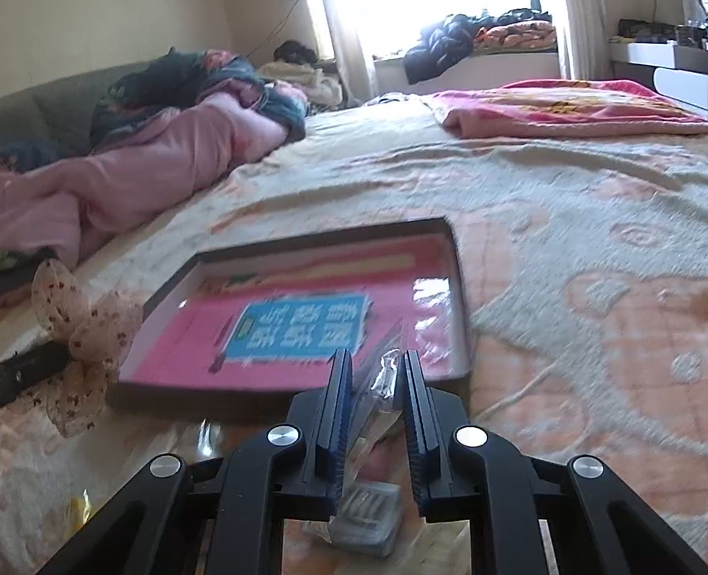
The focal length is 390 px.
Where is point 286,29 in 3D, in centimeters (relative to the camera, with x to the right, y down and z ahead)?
(-54.4, -194.0, 240.6)

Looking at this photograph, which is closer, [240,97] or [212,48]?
[240,97]

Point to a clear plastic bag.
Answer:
(380, 389)

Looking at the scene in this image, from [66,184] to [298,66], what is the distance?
200.6cm

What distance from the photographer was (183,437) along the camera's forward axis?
0.792 ft

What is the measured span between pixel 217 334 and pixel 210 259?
137 millimetres

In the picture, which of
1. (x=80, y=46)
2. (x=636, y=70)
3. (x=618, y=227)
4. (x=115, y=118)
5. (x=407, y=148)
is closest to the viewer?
(x=618, y=227)

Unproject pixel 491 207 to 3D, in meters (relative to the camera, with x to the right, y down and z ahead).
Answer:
(0.177, -0.103, 0.467)

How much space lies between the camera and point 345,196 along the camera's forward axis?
60.7 centimetres

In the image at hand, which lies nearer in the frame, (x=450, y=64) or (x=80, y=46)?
(x=80, y=46)

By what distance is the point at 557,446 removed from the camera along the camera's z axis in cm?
17.7

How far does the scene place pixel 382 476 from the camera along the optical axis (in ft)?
0.619

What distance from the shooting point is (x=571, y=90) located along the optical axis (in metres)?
1.163

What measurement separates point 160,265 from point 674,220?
717 millimetres

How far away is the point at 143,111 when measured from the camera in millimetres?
1107

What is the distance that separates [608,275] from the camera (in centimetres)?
28.7

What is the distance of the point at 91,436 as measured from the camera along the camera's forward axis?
9.80 inches

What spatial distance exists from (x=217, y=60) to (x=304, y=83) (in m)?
0.951
